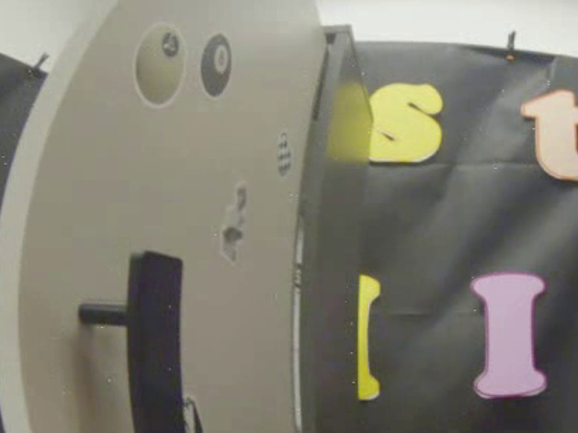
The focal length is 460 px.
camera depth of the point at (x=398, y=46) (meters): 1.164
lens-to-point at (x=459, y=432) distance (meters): 0.820
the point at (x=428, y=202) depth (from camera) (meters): 1.009
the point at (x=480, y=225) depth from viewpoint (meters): 0.941
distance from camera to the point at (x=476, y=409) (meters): 0.823
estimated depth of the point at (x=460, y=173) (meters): 1.001
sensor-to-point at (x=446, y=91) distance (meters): 1.074
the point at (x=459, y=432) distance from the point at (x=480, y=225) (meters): 0.531
